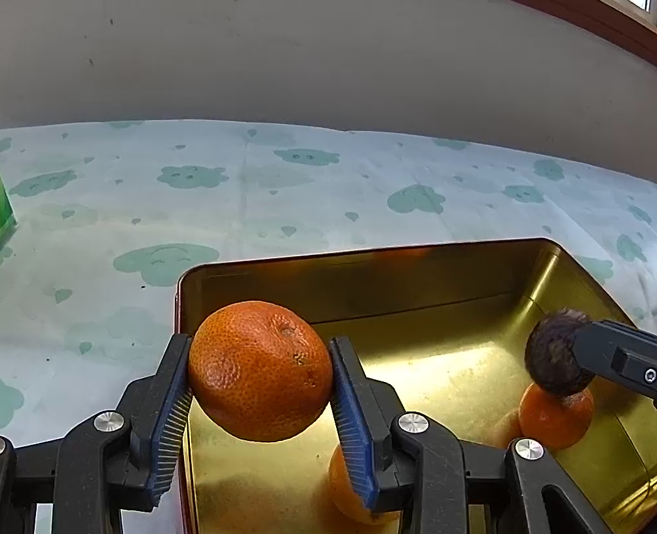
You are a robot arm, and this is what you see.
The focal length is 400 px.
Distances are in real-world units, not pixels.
1. Could you work out the distance between the point at column 40, row 272 and the point at column 176, row 453? A rough figure will do.
~212 millimeters
2. Find the depth of the point at column 176, row 453. A rough figure will do.
~83 millimeters
3. How far off is the point at column 400, row 171 from whoever took this picture? A rough figure will do.
~409 millimeters
4. Does the point at column 253, row 407 appear deeper in the image than the point at column 40, row 272?
no
5. How far into the scene is the point at column 509, row 58, counting from the camera? A rough figure will do.
~545 millimeters
6. Depth of the point at column 209, row 206 from the viewer? A rough figure will do.
~312 millimeters
